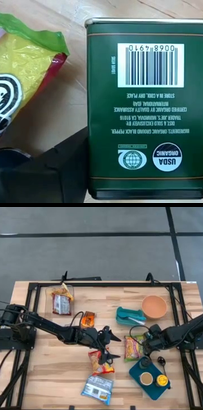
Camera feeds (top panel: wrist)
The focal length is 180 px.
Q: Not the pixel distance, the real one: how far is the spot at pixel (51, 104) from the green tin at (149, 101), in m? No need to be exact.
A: 0.06 m
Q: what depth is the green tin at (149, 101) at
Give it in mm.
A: 77 mm
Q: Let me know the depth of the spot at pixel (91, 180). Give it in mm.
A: 83 mm
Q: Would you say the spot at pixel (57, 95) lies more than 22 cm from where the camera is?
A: No
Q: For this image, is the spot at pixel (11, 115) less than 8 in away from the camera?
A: Yes
